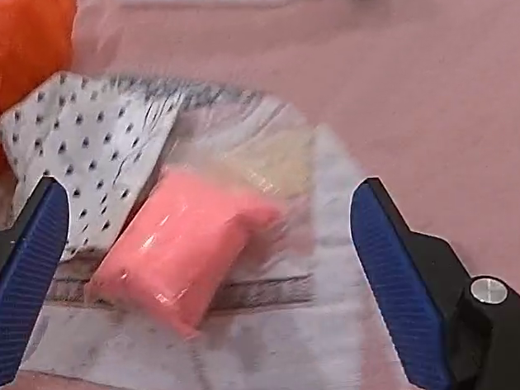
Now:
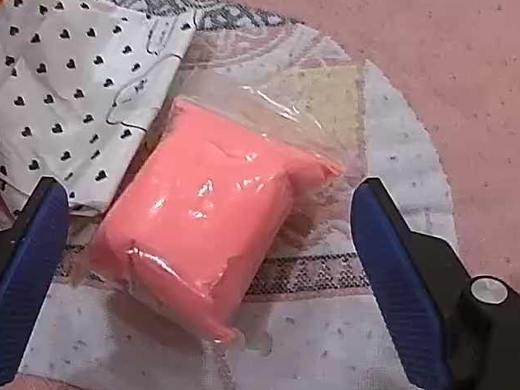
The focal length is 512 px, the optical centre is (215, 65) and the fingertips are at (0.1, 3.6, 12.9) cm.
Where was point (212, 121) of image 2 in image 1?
[189, 179]
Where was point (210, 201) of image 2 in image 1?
[183, 237]
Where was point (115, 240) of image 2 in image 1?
[113, 271]
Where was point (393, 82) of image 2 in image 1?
[341, 137]
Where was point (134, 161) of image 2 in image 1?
[130, 213]
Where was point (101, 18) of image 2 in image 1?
[109, 104]
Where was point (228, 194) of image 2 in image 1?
[196, 231]
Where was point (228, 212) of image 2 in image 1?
[191, 245]
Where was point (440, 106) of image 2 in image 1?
[380, 154]
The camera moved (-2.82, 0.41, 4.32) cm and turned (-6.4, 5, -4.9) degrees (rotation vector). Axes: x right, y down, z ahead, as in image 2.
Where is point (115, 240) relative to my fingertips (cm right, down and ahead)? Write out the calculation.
Match in image 1: (113, 271)
Lens distortion: too large to triangulate
Estimated depth ≈ 11.1 cm
Right of the camera ≈ -2.3 cm
Down from the camera ≈ 4.0 cm
Offset = (right, down, depth) - fingertips = (-2.3, 4.0, 11.1) - (0.1, 3.6, 12.9) = (-2.4, 0.4, -1.8) cm
If I closed now, would that point be between the fingertips? maybe
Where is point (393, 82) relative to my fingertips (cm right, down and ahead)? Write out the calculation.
Match in image 1: (341, 137)
Lens distortion: small
Corrected for the turn = (341, 137) rotated by (6.4, -5, 4.9) degrees = (289, 87)
Disparity in x = 289 - 393 = -104 px
Pixels from centre = 289 - 215 = 74 px
Depth = (focal length × move right - pixels from centre × move ahead) / disparity = (512 × (-2.82) - 74 × 4.32) / (-104) = (-1443.84 - 319.68) / (-104) = -1763.52 / (-104) = 17.0 cm
Right of the camera ≈ 6.1 cm
Down from the camera ≈ 0.6 cm
Offset = (right, down, depth) - fingertips = (6.1, 0.6, 17.0) - (0.1, 3.6, 12.9) = (6.0, -3.0, 4.1) cm
If I closed now, would that point be between the fingertips? no
